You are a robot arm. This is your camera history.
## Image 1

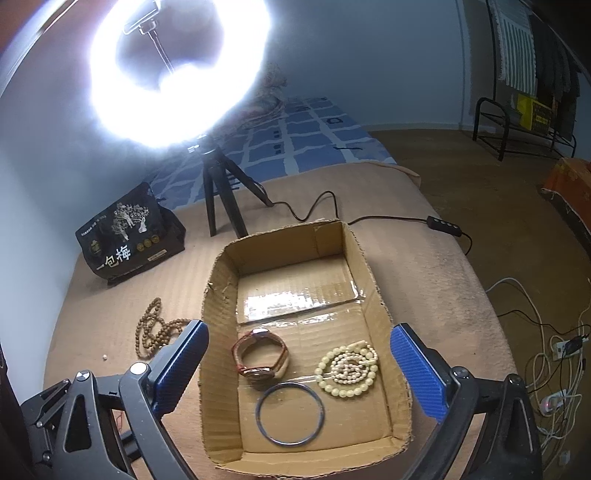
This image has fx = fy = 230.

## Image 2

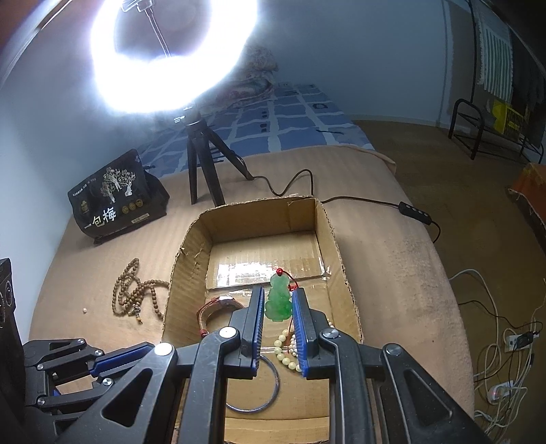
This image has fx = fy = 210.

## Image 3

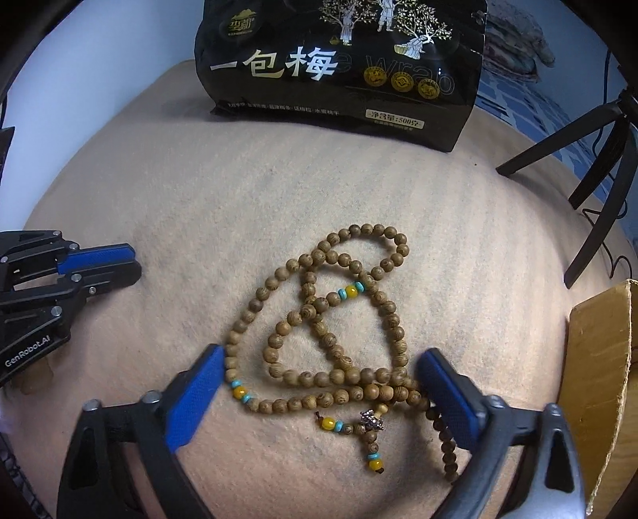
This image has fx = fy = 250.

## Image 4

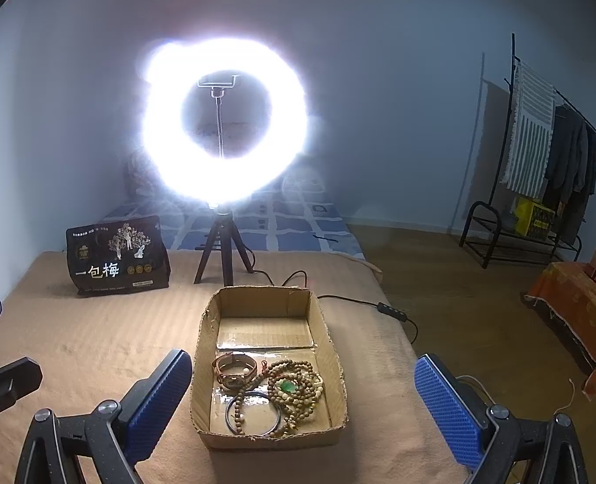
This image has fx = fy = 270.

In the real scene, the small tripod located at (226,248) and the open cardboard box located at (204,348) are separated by 20 cm, point to point.
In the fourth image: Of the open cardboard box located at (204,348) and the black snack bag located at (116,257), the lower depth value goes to the open cardboard box.
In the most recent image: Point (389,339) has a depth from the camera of 44 cm.
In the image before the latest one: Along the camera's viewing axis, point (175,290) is 12 cm out.
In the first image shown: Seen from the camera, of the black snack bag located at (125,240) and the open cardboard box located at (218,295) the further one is the black snack bag.
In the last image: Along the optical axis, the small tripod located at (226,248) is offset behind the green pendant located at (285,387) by 16 cm.
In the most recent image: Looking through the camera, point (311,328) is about 43 cm away.
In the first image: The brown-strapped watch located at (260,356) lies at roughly 24 cm from the camera.
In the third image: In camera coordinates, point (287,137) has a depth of 17 cm.
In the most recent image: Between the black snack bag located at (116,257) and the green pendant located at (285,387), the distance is 43 cm.
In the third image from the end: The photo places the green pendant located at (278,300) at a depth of 13 cm.
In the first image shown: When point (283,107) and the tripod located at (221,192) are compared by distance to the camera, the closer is the tripod located at (221,192).
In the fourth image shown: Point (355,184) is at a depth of 181 cm.
